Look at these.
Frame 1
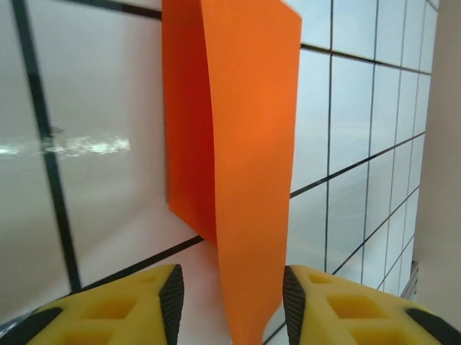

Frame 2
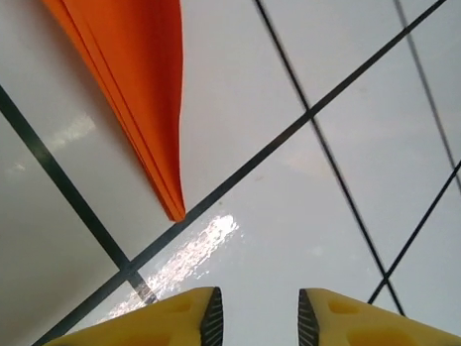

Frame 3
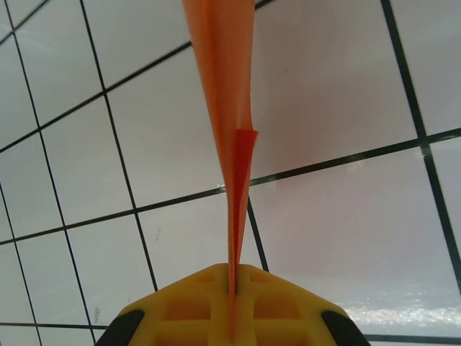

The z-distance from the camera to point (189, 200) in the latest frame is 20.5 cm.
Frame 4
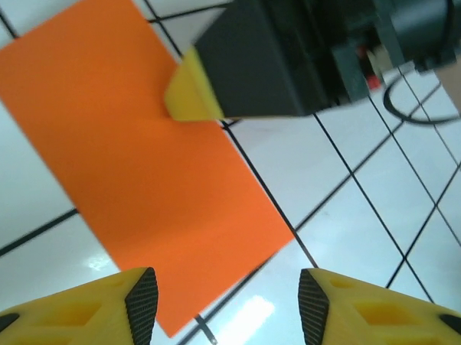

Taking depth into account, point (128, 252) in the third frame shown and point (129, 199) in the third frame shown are 4.7 cm apart.
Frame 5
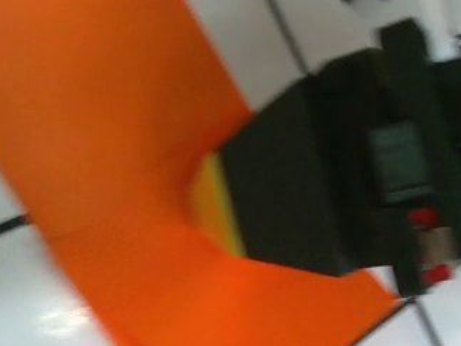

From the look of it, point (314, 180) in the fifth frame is 16.1 cm from the camera.
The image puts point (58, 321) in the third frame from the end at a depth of 30.3 cm.
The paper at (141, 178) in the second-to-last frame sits 19.5 cm from the camera.
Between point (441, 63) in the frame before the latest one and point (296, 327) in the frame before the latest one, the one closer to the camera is point (441, 63) in the frame before the latest one.
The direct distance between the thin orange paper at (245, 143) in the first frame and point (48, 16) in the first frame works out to 9.1 cm.
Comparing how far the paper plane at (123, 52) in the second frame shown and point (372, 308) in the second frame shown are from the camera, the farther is the paper plane at (123, 52) in the second frame shown.
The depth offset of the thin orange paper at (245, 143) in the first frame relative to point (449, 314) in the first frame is -48.1 cm.
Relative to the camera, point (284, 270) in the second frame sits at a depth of 16.4 cm.
